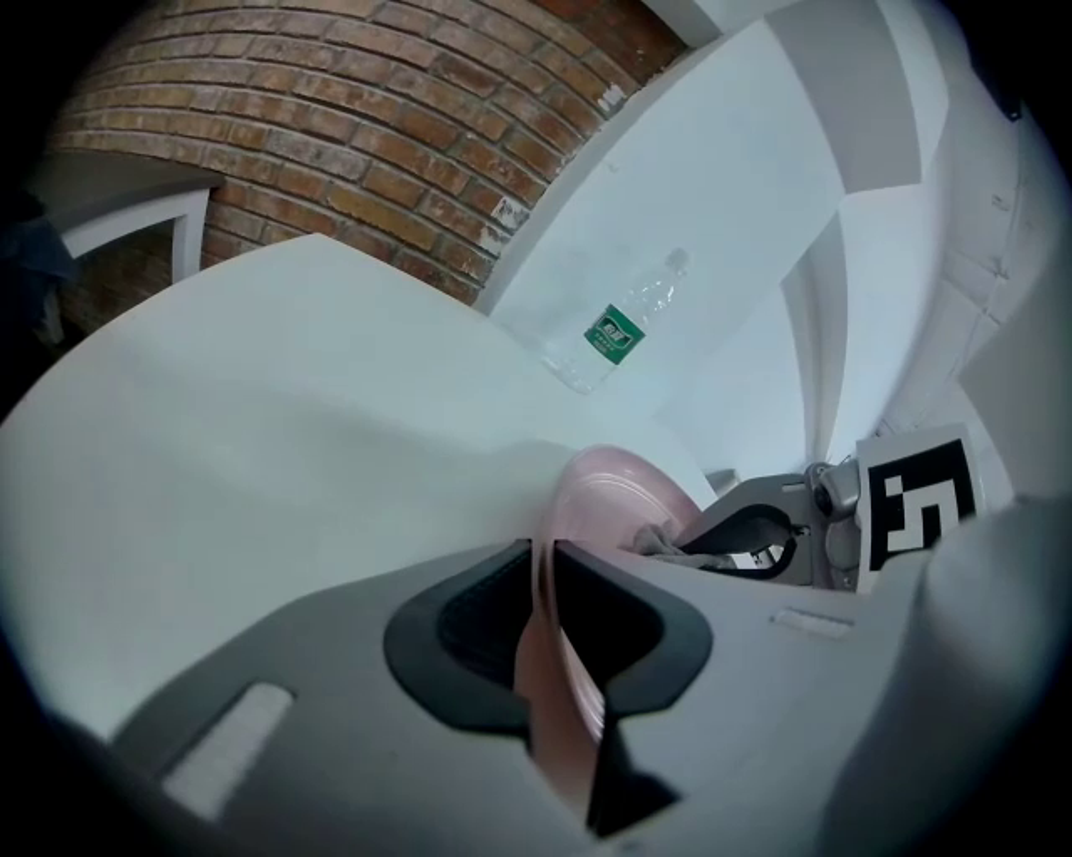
Would you mind estimating how wide the green label is (inches)? Leave out the unit.
2.3

